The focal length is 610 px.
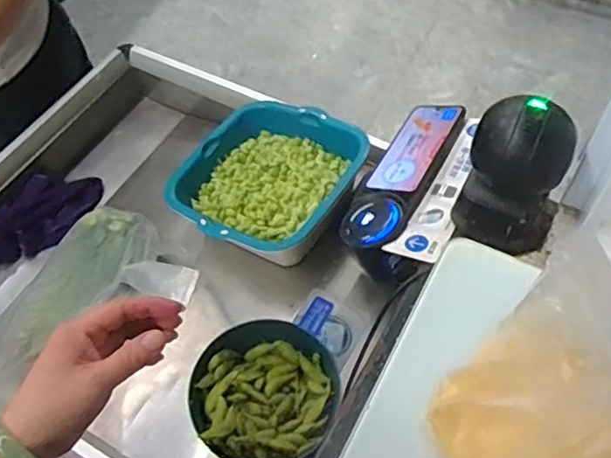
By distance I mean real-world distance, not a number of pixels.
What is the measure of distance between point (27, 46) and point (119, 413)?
2.104 ft

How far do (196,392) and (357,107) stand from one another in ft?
5.268

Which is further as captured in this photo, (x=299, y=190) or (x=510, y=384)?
(x=299, y=190)

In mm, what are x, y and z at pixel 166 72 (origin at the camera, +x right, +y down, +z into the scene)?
(-249, -281, 1083)

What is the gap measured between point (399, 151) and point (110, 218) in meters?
0.389

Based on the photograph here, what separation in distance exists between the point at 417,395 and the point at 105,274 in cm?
44.5

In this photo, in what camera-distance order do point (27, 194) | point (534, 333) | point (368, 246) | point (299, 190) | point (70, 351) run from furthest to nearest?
point (27, 194) > point (299, 190) > point (368, 246) > point (70, 351) > point (534, 333)

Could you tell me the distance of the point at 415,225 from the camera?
696 millimetres

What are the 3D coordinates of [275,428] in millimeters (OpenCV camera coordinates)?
(-30, 204, 627)

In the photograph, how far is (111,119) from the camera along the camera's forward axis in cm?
104.4

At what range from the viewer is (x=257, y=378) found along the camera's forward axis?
67.4cm

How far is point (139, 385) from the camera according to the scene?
0.749 m

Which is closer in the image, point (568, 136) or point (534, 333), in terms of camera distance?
point (534, 333)

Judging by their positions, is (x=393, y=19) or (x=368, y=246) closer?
(x=368, y=246)

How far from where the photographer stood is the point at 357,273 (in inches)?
31.19

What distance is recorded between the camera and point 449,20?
243.3cm

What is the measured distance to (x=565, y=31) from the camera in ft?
7.847

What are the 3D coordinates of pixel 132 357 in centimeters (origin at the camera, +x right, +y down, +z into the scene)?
(-12.1, 9.0, 42.9)

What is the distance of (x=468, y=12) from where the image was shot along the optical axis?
2.466 meters

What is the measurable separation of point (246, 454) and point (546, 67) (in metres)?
2.115

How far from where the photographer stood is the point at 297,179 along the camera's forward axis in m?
0.829

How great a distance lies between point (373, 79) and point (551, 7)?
87.1cm

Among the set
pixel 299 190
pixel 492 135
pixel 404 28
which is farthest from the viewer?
pixel 404 28
